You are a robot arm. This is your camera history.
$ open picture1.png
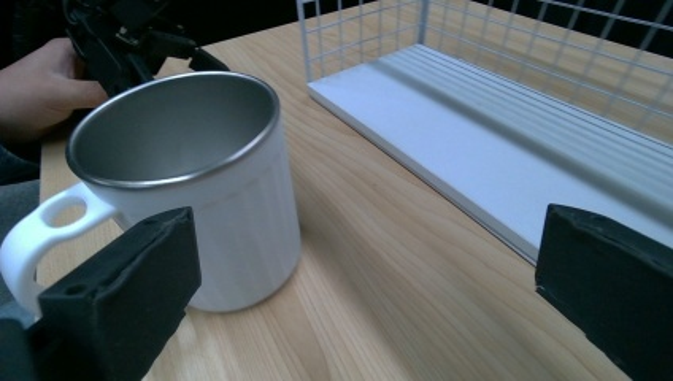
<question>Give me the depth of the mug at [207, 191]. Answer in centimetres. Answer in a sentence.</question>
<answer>The camera is separated from the mug at [207, 191] by 13.0 cm.</answer>
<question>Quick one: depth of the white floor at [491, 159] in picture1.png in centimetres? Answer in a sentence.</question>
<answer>The white floor at [491, 159] in picture1.png has a depth from the camera of 25.4 cm.</answer>
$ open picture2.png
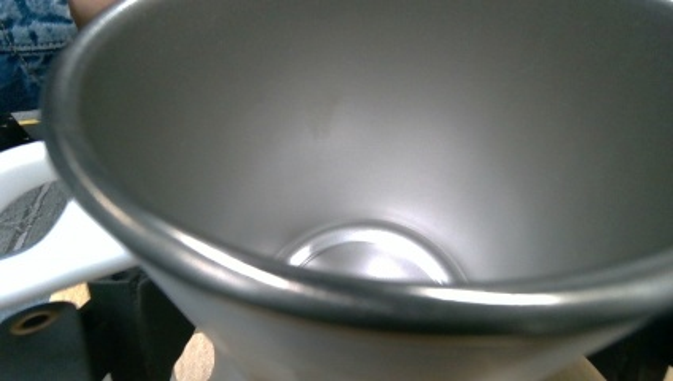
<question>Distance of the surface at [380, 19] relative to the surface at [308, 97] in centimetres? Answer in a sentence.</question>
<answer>The surface at [380, 19] lies at a distance from the surface at [308, 97] of about 2.4 cm.</answer>
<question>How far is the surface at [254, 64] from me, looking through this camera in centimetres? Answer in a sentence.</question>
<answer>From the look of it, the surface at [254, 64] is 7.0 cm from the camera.</answer>
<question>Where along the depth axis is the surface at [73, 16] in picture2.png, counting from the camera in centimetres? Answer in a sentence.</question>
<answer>The surface at [73, 16] in picture2.png appears at a camera distance of 21.2 cm.</answer>
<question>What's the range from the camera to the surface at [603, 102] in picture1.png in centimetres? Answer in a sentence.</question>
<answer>The distance between the lens and the surface at [603, 102] in picture1.png is 31.4 cm.</answer>
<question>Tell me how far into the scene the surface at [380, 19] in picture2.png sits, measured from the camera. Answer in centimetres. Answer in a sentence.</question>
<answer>The picture puts the surface at [380, 19] in picture2.png at a depth of 7.5 cm.</answer>
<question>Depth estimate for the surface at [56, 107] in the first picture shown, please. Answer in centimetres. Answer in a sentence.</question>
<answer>Relative to the camera, the surface at [56, 107] in the first picture shown sits at a depth of 27.8 cm.</answer>
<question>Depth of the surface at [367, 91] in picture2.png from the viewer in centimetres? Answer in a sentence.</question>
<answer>The camera is separated from the surface at [367, 91] in picture2.png by 8.6 cm.</answer>
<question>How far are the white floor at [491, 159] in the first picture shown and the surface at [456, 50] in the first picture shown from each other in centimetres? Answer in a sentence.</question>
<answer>The distance from the white floor at [491, 159] in the first picture shown to the surface at [456, 50] in the first picture shown is 21.4 cm.</answer>
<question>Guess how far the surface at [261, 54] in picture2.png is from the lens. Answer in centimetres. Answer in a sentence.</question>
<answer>The estimated depth of the surface at [261, 54] in picture2.png from the camera is 7.0 cm.</answer>
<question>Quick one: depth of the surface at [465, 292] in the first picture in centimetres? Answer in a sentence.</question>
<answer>The surface at [465, 292] in the first picture lies at roughly 19.1 cm from the camera.</answer>
